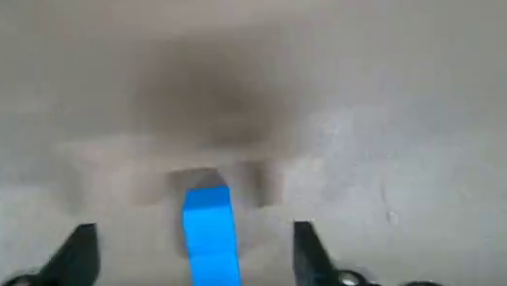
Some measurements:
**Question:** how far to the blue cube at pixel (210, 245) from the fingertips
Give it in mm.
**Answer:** I estimate 13 mm.

